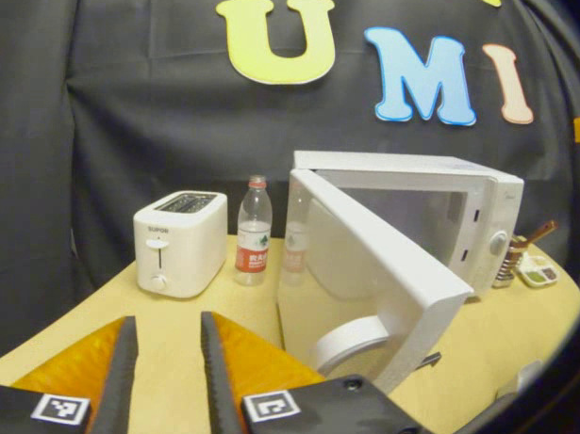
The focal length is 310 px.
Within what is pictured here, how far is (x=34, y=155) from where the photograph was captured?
0.56m

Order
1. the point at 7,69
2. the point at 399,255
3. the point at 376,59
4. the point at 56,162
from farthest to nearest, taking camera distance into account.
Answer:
the point at 376,59
the point at 56,162
the point at 7,69
the point at 399,255

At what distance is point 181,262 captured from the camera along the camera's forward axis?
1.617 ft

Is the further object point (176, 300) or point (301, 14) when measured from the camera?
point (301, 14)

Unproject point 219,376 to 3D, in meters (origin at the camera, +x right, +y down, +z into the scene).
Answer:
(-0.016, 0.058, 0.083)

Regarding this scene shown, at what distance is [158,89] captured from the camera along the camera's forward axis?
28.43 inches

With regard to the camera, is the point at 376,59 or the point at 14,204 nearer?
the point at 14,204

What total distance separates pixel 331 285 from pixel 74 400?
0.758 feet

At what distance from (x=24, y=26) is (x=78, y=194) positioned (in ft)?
2.10

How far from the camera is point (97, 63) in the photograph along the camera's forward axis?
66.6cm

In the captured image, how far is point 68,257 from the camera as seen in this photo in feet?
2.41

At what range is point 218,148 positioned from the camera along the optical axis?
0.79 meters

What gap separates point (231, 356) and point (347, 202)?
0.22 m

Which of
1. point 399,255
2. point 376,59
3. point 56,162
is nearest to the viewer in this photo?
point 399,255

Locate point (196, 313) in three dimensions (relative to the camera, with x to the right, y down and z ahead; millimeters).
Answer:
(-150, 197, 495)

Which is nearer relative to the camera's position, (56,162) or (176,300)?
(176,300)

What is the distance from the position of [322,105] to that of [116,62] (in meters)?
0.63

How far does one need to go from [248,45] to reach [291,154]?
371mm

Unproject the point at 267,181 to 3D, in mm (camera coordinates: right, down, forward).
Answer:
(-61, -111, 829)

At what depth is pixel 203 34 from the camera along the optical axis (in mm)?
702

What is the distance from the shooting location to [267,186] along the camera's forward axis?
833mm

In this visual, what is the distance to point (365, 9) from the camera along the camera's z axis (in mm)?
722
